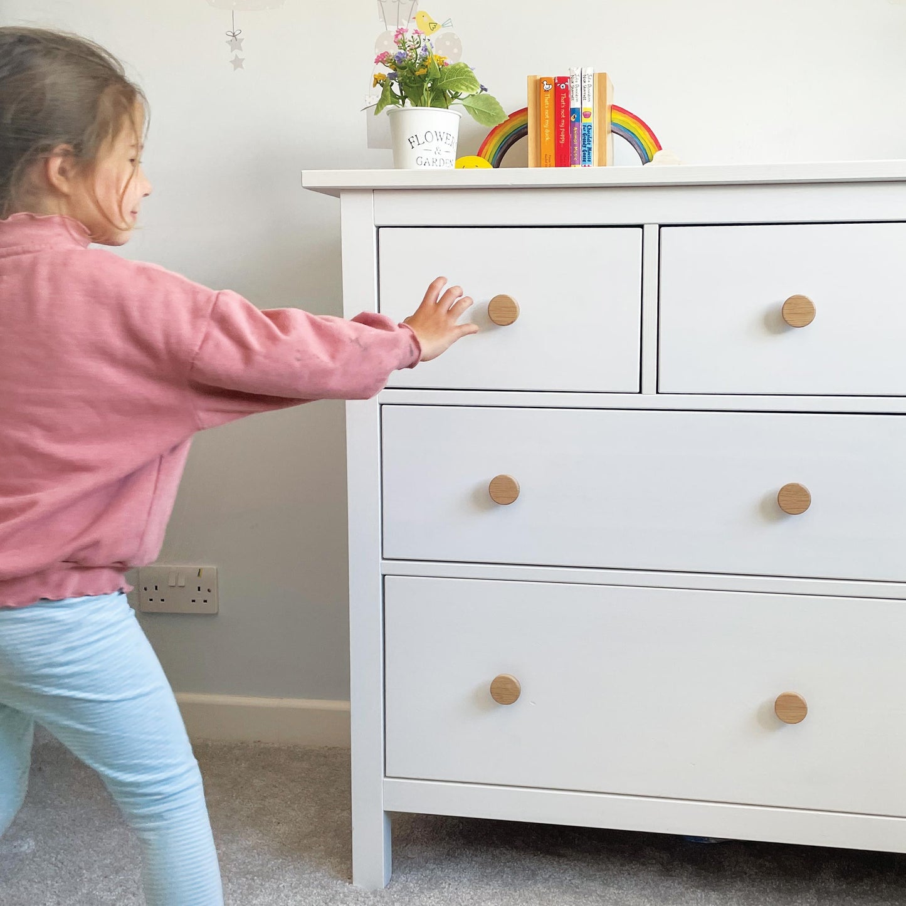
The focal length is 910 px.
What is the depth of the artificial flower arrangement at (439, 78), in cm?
129.7
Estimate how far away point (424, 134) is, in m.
1.27
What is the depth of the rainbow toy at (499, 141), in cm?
144.4
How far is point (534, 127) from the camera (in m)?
1.30
